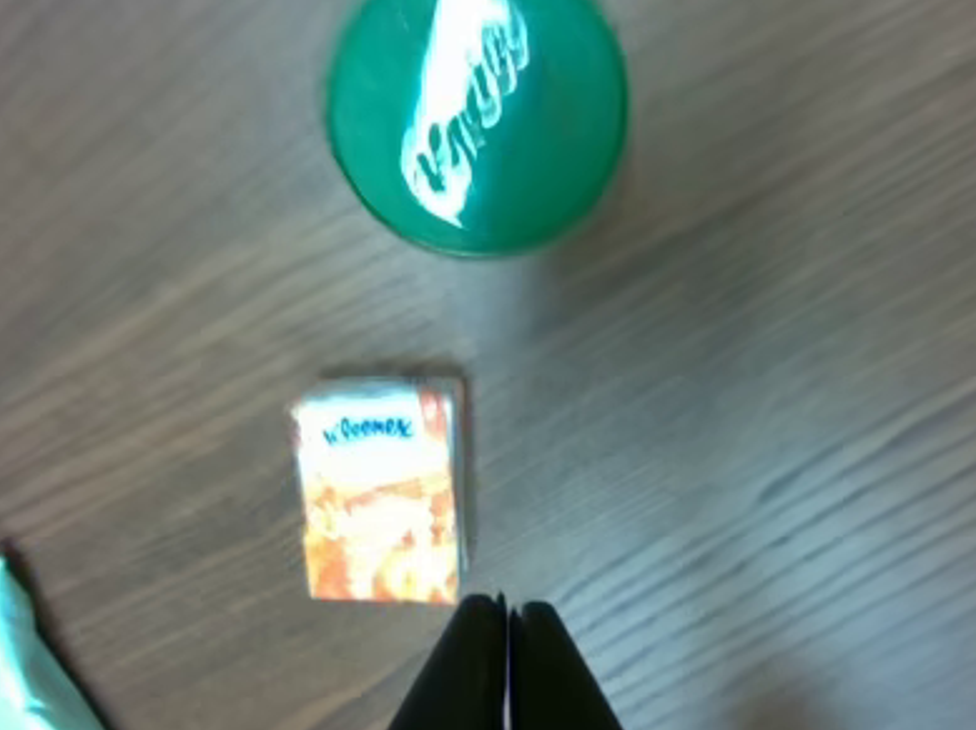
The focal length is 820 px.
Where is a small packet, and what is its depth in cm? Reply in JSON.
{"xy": [380, 422], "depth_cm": 25.6}
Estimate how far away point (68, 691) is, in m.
0.32
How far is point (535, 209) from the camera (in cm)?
17.4
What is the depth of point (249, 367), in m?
0.28
